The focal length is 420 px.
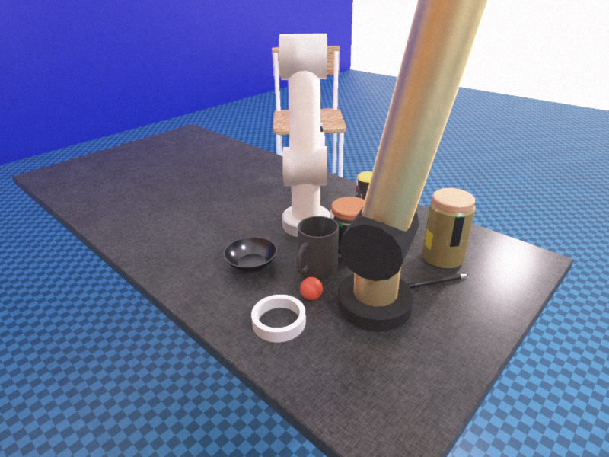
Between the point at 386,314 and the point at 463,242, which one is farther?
the point at 463,242

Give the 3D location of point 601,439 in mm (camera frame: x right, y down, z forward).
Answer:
(931, 662, 1328)

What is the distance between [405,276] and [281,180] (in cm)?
53.8

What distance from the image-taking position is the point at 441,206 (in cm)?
81.9

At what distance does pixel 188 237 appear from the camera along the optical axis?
1.009 metres

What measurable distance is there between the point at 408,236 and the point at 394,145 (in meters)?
0.161

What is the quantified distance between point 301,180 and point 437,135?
0.404 m

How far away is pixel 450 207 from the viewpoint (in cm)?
81.0

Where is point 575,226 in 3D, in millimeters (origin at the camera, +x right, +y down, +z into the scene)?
(1529, -11, 2388)

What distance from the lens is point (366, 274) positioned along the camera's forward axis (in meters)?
0.692

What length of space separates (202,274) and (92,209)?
17.94 inches

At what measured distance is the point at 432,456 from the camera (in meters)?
0.550

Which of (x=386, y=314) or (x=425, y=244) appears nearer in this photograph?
(x=386, y=314)

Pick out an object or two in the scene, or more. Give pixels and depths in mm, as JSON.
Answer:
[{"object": "mug", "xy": [317, 247], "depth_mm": 825}, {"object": "jar", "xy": [448, 228], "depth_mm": 828}, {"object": "ball", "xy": [311, 288], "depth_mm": 786}]

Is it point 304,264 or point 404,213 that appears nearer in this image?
point 404,213

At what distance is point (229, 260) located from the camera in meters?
0.893

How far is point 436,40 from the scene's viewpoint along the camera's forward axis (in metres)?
0.497

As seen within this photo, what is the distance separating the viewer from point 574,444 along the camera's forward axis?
131.7 cm
